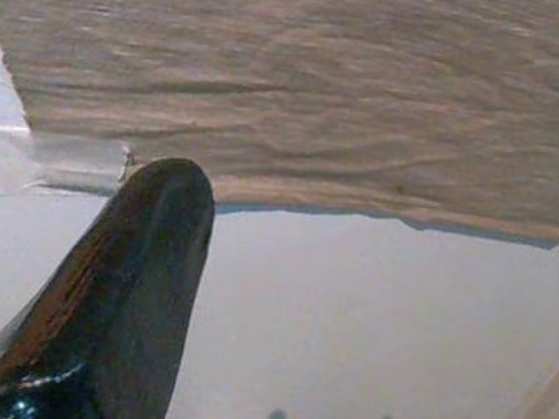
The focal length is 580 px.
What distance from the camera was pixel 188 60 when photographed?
0.24m

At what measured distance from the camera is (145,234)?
0.247 feet

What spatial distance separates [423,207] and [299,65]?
109 mm

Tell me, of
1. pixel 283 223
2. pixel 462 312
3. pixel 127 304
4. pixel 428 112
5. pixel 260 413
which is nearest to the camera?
pixel 127 304

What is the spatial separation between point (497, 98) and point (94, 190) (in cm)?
21.0

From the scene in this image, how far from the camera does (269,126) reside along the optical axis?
0.27 m

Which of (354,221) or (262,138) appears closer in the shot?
(262,138)

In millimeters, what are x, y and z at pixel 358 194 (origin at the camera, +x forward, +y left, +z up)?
(300, -41, 8)

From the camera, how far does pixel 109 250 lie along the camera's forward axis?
0.237ft

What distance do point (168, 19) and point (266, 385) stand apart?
12.27 inches

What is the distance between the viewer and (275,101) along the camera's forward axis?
0.26 metres

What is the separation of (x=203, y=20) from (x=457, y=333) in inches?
10.59

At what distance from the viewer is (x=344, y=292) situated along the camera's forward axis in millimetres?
364

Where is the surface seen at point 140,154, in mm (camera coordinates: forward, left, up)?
(293, 68, 28)

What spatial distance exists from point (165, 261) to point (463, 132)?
0.21 meters

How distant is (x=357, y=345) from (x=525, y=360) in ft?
0.40

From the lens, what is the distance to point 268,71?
244 mm

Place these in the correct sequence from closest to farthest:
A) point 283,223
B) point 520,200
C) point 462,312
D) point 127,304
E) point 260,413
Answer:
1. point 127,304
2. point 520,200
3. point 283,223
4. point 462,312
5. point 260,413

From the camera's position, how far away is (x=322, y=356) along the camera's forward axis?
0.42 metres

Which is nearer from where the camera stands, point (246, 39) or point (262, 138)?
point (246, 39)

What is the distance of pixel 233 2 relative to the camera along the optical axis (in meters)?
0.22

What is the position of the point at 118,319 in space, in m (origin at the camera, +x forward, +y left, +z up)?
(0.066, 0.017, -0.012)
